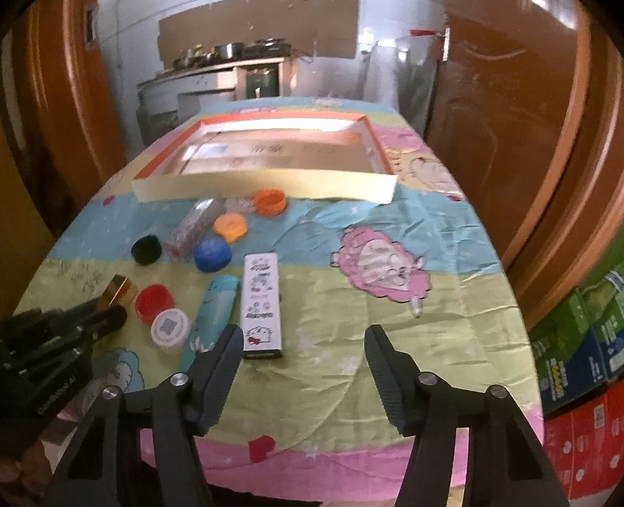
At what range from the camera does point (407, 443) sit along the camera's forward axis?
0.104 meters

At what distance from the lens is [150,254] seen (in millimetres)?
189

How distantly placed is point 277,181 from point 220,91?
1.978 metres

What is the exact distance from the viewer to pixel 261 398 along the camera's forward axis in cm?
12.3

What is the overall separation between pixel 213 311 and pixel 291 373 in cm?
6.4

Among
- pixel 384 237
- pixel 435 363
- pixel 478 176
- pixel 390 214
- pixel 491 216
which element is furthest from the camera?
pixel 478 176

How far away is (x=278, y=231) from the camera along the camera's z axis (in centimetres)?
21.7

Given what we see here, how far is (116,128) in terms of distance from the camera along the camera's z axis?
307mm

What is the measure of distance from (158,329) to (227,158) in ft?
0.818

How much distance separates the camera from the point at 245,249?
203 mm

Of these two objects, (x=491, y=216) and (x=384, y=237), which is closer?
(x=384, y=237)

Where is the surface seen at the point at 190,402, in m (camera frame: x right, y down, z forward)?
(-0.037, 0.045, 0.061)

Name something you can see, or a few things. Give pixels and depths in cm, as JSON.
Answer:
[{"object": "white cartoon-printed box", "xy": [262, 307], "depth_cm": 15.4}, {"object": "red cap", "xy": [153, 303], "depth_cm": 15.4}, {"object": "black cap", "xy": [147, 249], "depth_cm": 19.1}, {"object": "white cap", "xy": [170, 329], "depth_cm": 13.8}, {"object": "light blue box", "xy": [212, 315], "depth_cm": 14.9}, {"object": "blue cap", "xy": [212, 253], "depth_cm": 18.2}]

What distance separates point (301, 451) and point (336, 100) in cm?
74.5

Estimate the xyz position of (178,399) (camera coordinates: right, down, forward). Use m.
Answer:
(-0.040, 0.044, 0.059)

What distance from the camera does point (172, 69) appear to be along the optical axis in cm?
138.4

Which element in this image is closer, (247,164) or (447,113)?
(247,164)

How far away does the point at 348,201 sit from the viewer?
0.247 meters
